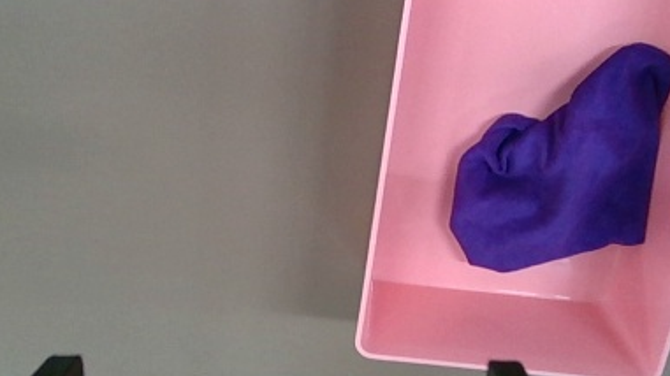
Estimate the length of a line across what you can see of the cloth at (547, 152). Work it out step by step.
Actual size ≈ 13.8 cm
Edge pixels: (480, 140), (653, 172)
Size in the image = √((653 - 480)² + (172 - 140)²) = 176 px
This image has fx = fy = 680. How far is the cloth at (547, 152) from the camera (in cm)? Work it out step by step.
Distance = focal length · actual size / size in the image = 680 · 13.8 / 176 = 53.3 cm
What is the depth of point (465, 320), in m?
0.579
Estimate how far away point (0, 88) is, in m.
0.563
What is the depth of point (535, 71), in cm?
55.2
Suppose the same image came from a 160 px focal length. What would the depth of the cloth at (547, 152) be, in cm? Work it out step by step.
Distance = focal length · actual size / size in the image = 160 · 13.8 / 176 = 12.5 cm
